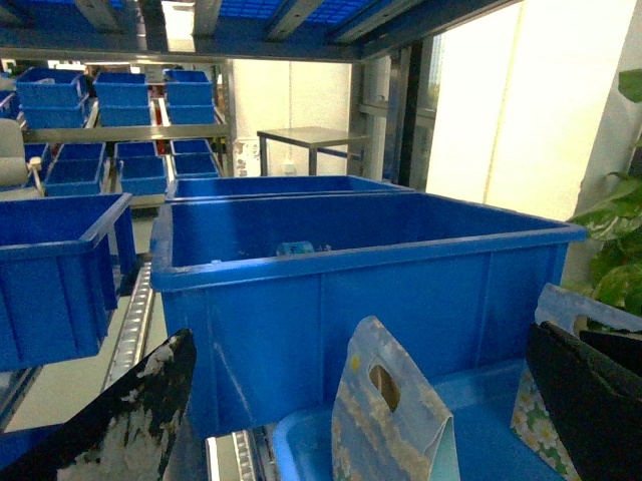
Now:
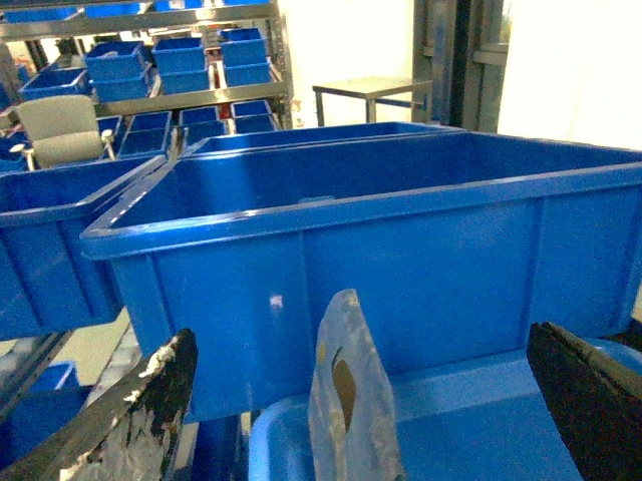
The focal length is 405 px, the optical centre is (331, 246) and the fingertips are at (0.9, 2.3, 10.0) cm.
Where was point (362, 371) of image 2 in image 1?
[401, 368]
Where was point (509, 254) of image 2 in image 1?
[465, 293]
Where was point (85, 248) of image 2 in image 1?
[157, 282]
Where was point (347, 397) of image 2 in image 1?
[387, 389]
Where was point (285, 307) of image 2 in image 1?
[303, 335]
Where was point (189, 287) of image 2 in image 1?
[232, 317]
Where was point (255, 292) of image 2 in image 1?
[282, 322]
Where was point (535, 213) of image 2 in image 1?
[484, 263]
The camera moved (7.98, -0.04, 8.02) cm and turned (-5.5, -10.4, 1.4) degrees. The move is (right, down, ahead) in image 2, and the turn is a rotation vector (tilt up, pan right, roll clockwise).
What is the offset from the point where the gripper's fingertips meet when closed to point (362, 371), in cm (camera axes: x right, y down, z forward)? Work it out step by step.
Match in image 1: (401, 368)
Lens distortion: small
Corrected for the turn = (401, 368) rotated by (5.5, 10.4, -1.4) degrees = (480, 329)
Shift in x = 480 − 362 = 118 px
Pixels from centre = 480 − 331 = 149 px
Depth = (focal length × move right − pixels from centre × move ahead) ÷ shift = (405 × 7.98 − 149 × 8.02) ÷ 118 = (3231.9 − 1194.98) ÷ 118 = 2036.92 ÷ 118 = 17.3 cm
Right of the camera = (x − centre x) × depth ÷ focal length = (362 − 331) × 17.3 ÷ 405 = 1.3 cm
Down from the camera = (y − centre y) × depth ÷ focal length = (371 − 246) × 17.3 ÷ 405 = 5.3 cm
Offset = (right, down, depth) − fingertips = (1.3, 5.3, 17.3) − (0.9, 2.3, 10.0) = (0.4, 3.0, 7.3) cm
If I closed now, would that point be between the fingertips? no
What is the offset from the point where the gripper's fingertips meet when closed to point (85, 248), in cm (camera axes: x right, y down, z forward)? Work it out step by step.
Match in image 1: (157, 282)
Lens distortion: small
Corrected for the turn = (157, 282) rotated by (5.5, 10.4, -1.4) degrees = (240, 245)
Shift in x = 240 − 85 = 155 px
Pixels from centre = 240 − 331 = -91 px
Depth = (focal length × move right − pixels from centre × move ahead) ÷ shift = (405 × 7.98 − (-91) × 8.02) ÷ 155 = (3231.9 − (-729.82)) ÷ 155 = 3961.72 ÷ 155 = 25.6 cm
Right of the camera = (x − centre x) × depth ÷ focal length = (85 − 331) × 25.6 ÷ 405 = -15.5 cm
Down from the camera = (y − centre y) × depth ÷ focal length = (248 − 246) × 25.6 ÷ 405 = 0.1 cm
Offset = (right, down, depth) − fingertips = (-15.5, 0.1, 25.6) − (0.9, 2.3, 10.0) = (-16.4, -2.2, 15.6) cm
If I closed now, would that point be between the fingertips? no
